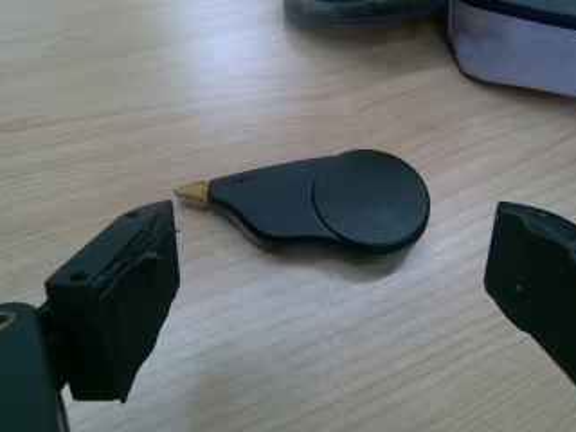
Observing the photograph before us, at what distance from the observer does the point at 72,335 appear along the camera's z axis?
0.221ft

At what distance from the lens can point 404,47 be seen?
0.767ft

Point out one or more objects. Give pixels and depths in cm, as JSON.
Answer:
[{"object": "table", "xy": [47, 99], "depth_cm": 19.9}, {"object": "black correction-tape dispenser", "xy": [321, 206], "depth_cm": 15.4}]

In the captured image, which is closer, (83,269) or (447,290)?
(83,269)

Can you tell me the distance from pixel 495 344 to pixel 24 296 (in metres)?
0.178

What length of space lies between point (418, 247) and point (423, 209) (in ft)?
0.064

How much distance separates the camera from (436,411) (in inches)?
5.21

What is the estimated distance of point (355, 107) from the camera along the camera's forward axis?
206 millimetres

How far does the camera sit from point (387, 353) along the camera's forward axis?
14.2cm

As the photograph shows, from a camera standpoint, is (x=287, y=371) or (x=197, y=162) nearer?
(x=287, y=371)

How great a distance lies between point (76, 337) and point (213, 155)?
5.02 inches

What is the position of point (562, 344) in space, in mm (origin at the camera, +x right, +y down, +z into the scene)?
(53, 25, 74)

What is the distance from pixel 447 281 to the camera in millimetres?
157

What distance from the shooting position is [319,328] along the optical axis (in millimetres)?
146

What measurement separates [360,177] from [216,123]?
80 millimetres

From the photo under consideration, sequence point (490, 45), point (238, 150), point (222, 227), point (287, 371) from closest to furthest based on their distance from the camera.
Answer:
point (287, 371) < point (222, 227) < point (238, 150) < point (490, 45)

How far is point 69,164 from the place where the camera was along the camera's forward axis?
178mm

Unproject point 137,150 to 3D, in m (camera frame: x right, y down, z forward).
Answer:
(-0.071, -0.031, 0.185)
